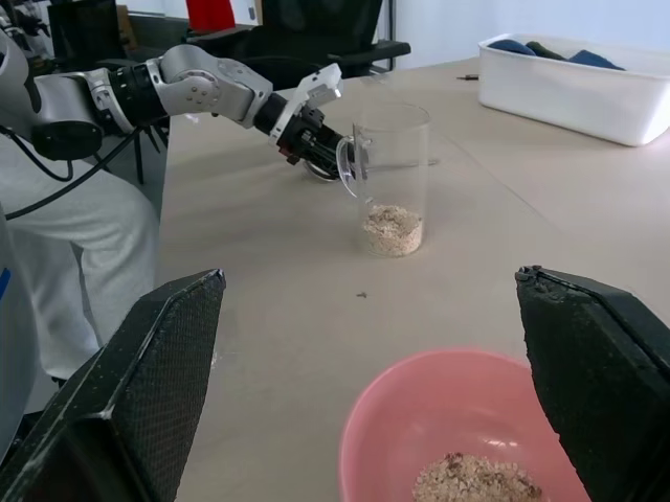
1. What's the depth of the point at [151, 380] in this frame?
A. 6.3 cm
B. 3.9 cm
A
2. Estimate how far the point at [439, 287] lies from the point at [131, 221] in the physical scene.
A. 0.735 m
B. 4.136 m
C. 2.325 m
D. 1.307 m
A
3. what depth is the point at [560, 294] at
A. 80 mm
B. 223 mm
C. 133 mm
A
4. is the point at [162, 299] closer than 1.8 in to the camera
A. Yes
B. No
B
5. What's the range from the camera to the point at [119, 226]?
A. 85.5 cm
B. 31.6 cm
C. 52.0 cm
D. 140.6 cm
A
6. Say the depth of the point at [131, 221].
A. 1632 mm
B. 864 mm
B
